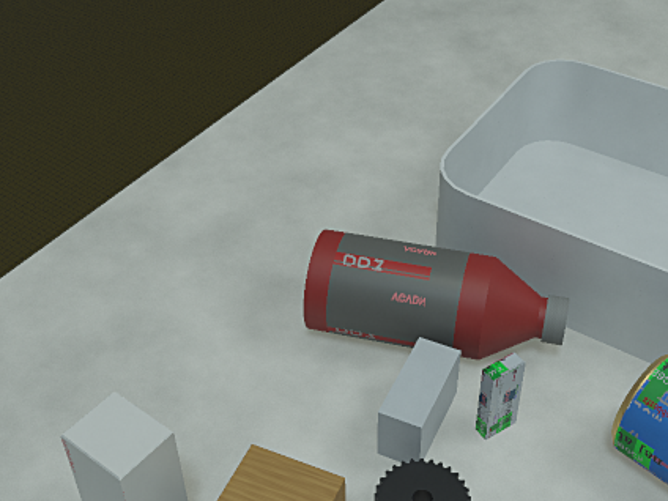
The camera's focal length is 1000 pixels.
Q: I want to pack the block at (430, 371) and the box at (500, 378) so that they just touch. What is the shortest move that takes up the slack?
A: Approx. 2.0 centimeters.
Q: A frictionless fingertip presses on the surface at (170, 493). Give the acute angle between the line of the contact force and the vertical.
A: Approx. 90°.
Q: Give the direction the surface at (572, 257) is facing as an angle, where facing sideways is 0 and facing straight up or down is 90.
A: Approx. 0°.
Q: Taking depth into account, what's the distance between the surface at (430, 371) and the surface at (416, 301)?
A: Approx. 4.5 centimeters.
